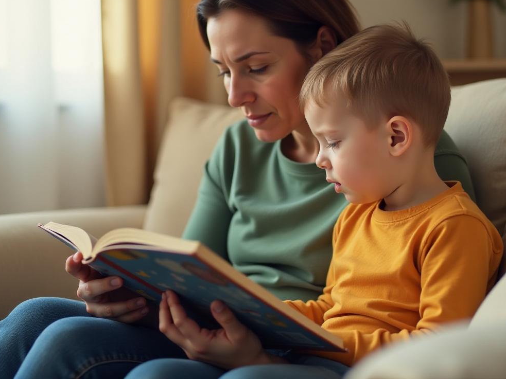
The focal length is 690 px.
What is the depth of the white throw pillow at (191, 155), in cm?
183.9
